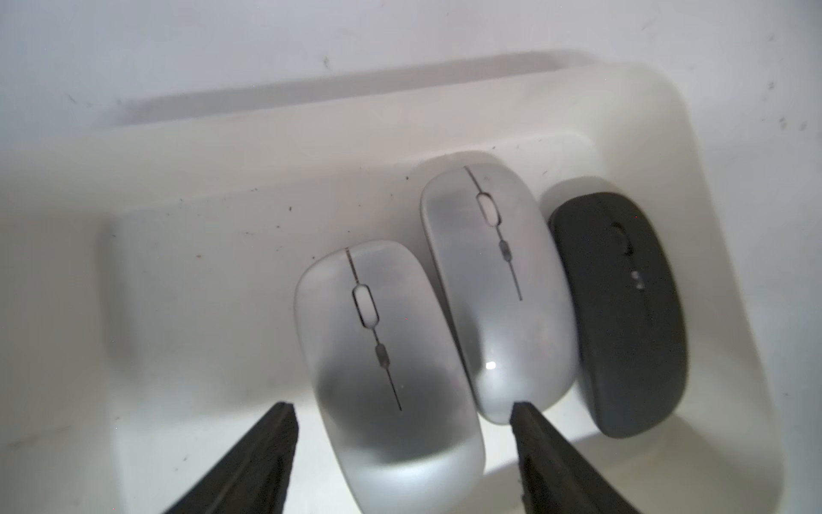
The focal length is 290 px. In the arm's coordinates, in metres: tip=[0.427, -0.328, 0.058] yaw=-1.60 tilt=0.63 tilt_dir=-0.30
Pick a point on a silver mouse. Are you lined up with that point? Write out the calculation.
Silver mouse: at (382, 357)
Going straight down, the gripper lands at: (402, 404)
Error right in the picture ≈ -0.007 m
Error up in the picture ≈ 0.015 m
Picture right, in the arm's axes = (cos(yaw), sin(yaw)) = (cos(-1.60), sin(-1.60)) = (-0.029, -1.000)
Picture up, in the arm's axes = (-sin(yaw), cos(yaw)) = (1.000, -0.029)
Move = error right * picture right + error up * picture up = -0.007 * (-0.029, -1.000) + 0.015 * (1.000, -0.029) = (0.015, 0.007) m
Goal = tip + move = (0.427, -0.328) + (0.015, 0.007) = (0.442, -0.321) m
Length of the move = sqrt(0.015^2 + 0.007^2) = 0.017 m
Lined up (within 0.02 m)? 0.017 < 0.02, so yes
